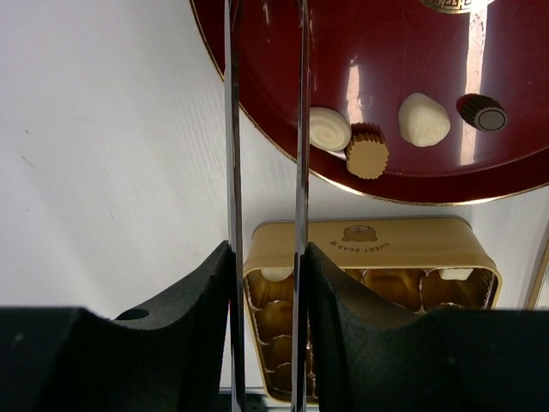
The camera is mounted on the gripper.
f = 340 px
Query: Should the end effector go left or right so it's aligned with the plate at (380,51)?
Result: right
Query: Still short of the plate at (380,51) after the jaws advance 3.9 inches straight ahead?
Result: Yes
